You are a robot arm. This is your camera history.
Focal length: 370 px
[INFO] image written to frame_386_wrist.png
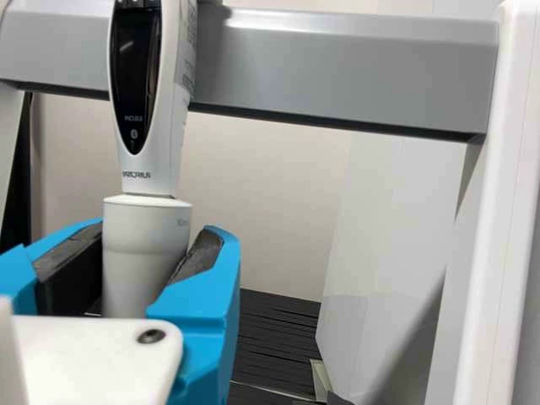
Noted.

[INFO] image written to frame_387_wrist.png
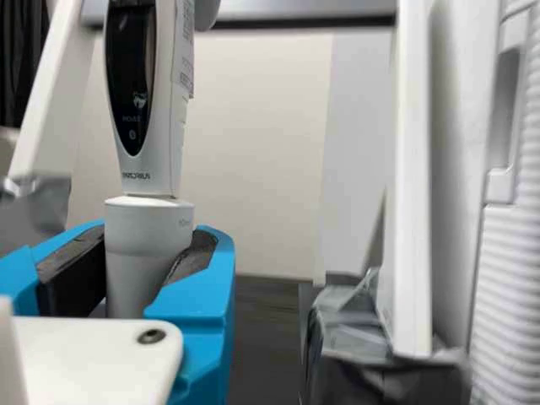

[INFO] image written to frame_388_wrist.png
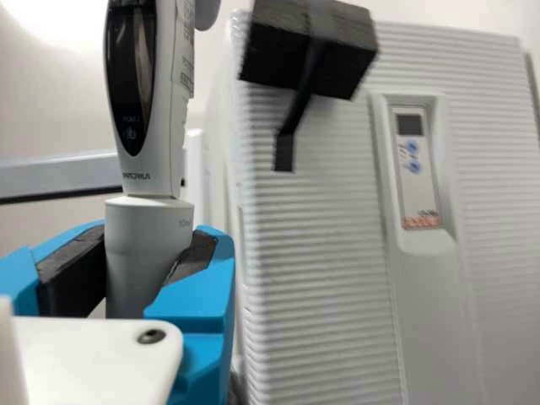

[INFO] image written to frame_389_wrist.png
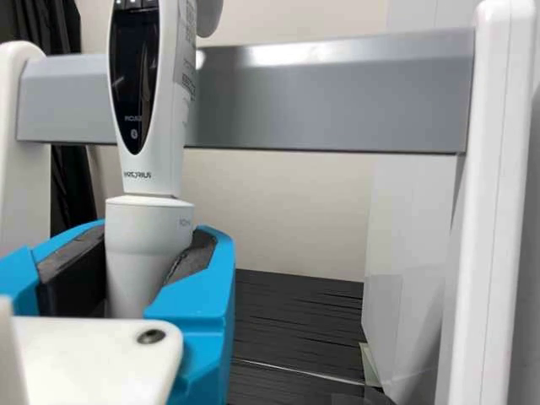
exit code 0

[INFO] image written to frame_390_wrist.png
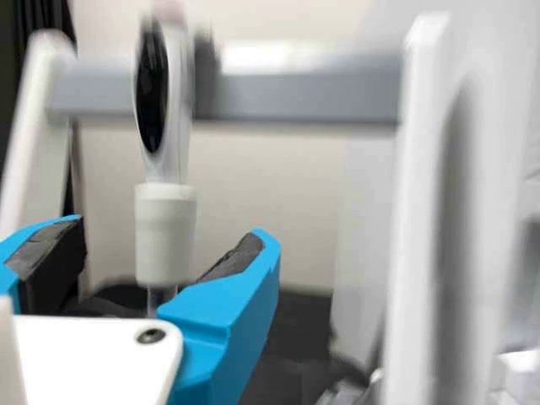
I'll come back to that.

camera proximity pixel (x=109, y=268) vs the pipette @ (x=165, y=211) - The pipette @ (x=165, y=211)
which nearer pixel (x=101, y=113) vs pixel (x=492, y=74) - Pixel (x=492, y=74)
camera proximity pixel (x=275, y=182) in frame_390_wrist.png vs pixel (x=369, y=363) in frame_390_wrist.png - Pixel (x=369, y=363) in frame_390_wrist.png
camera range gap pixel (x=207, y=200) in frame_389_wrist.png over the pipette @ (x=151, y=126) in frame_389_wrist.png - 86cm
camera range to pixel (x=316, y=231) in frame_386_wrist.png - 87cm
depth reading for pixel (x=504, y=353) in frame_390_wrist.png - 19cm
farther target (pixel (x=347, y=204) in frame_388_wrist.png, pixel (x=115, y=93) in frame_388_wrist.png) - Pixel (x=347, y=204) in frame_388_wrist.png
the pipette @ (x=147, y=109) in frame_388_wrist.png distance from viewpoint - 11cm
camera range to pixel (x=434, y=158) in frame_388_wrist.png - 37cm
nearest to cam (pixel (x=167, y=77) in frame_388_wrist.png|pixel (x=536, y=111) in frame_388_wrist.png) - Pixel (x=167, y=77) in frame_388_wrist.png
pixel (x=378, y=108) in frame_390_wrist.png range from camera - 23cm
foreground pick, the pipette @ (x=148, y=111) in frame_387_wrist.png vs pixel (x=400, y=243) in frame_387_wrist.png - The pipette @ (x=148, y=111) in frame_387_wrist.png
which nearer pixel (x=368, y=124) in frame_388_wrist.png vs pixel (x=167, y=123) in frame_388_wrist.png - Pixel (x=167, y=123) in frame_388_wrist.png
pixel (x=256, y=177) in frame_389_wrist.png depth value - 91cm
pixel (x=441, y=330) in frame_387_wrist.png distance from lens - 27cm
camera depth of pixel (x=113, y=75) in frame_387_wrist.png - 11cm
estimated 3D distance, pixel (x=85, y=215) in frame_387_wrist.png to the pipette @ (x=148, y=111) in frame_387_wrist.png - 105cm
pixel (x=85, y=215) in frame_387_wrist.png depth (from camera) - 104cm
